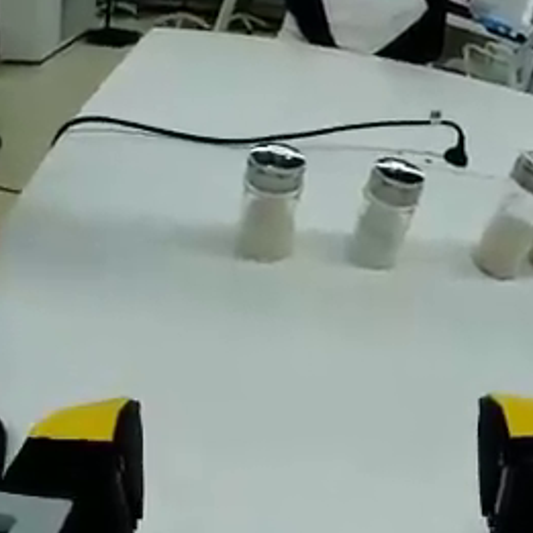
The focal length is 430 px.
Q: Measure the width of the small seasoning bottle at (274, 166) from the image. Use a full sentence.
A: A gripper closing on the small seasoning bottle at (274, 166) needs an opening of about 3.9 centimeters.
